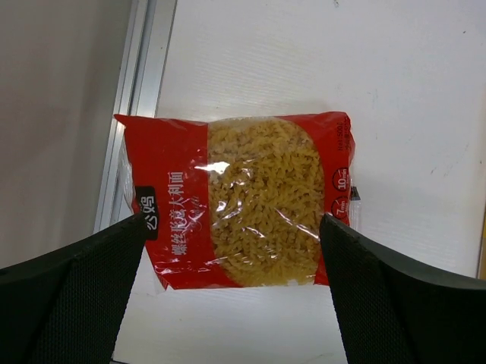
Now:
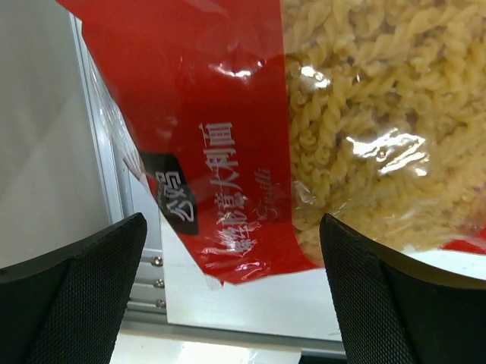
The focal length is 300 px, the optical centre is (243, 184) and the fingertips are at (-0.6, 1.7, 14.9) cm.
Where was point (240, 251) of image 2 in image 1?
[179, 254]
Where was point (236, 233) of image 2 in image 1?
[178, 239]
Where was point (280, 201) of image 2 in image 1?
[203, 217]
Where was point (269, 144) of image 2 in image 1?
[199, 183]
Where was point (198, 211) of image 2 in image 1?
[159, 221]
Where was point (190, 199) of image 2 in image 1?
[156, 213]
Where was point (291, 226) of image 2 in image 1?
[209, 237]
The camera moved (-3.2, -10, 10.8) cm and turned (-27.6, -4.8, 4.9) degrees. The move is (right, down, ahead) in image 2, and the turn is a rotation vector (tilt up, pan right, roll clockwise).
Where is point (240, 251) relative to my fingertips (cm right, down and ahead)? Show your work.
Match in image 1: (179, 254)
Lens distortion: small
Corrected for the turn = (179, 254) rotated by (27.6, 4.8, -4.9) degrees = (205, 111)
Parallax in y = 111 − 251 = -140 px
Pixels from centre = 111 − 184 = -73 px
Depth = (focal length × move down − pixels from centre × move ahead) / parallax = (300 × (-10) − (-73) × 10.8) / (-140) = (-3000 − (-788.4)) / (-140) = -2211.6 / (-140) = 15.8 cm
Right of the camera = (x − centre x) × depth / focal length = (240 − 243) × 15.8 / 300 = -0.2 cm
Down from the camera = (y − centre y) × depth / focal length = (251 − 184) × 15.8 / 300 = 3.5 cm
Offset = (right, down, depth) − fingertips = (-0.2, 3.5, 15.8) − (-0.6, 1.7, 14.9) = (0.4, 1.8, 0.9) cm
Is that point where the fingertips would close? no
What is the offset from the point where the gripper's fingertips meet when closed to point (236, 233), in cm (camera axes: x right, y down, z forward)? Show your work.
Match in image 1: (178, 239)
Lens distortion: small
Corrected for the turn = (178, 239) rotated by (27.6, 4.8, -4.9) degrees = (202, 96)
Parallax in y = 96 − 233 = -137 px
Pixels from centre = 96 − 184 = -88 px
Depth = (focal length × move down − pixels from centre × move ahead) / parallax = (300 × (-10) − (-88) × 10.8) / (-137) = (-3000 − (-950.4)) / (-137) = -2049.6 / (-137) = 15.0 cm
Right of the camera = (x − centre x) × depth / focal length = (236 − 243) × 15.0 / 300 = -0.3 cm
Down from the camera = (y − centre y) × depth / focal length = (233 − 184) × 15.0 / 300 = 2.5 cm
Offset = (right, down, depth) − fingertips = (-0.3, 2.5, 15.0) − (-0.6, 1.7, 14.9) = (0.3, 0.8, 0.1) cm
Is that point where the fingertips would close? yes
